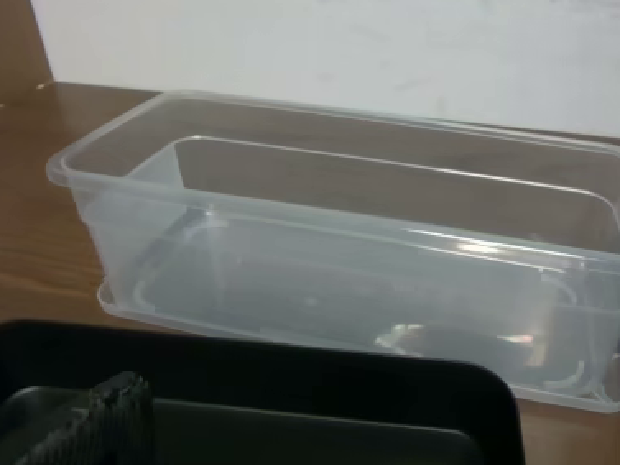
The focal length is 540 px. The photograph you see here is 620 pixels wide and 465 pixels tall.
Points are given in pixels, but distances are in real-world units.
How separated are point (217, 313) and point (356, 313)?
0.088 metres

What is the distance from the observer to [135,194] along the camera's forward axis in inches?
11.22

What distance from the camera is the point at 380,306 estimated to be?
0.279 metres

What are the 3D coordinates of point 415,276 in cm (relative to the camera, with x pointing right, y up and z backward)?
(5.2, -2.2, -25.9)

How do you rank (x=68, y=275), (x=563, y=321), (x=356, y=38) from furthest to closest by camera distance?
1. (x=356, y=38)
2. (x=68, y=275)
3. (x=563, y=321)

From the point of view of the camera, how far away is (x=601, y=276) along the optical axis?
220mm

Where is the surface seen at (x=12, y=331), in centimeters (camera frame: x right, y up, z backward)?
(-14.5, -4.8, -29.2)

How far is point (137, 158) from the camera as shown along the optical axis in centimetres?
35.8

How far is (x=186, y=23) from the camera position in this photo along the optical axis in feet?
2.101

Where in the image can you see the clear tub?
[357,242]

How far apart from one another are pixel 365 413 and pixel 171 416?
0.099 m

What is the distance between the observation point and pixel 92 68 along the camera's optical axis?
2.331 feet

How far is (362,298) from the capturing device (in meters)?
0.280

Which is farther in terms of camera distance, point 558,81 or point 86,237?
point 558,81

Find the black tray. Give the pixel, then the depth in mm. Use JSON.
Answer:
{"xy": [277, 405], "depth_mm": 284}

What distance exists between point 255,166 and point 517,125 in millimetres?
333

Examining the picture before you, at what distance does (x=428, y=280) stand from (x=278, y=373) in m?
0.088

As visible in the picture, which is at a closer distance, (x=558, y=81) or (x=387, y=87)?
(x=558, y=81)

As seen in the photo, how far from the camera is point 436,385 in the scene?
256mm
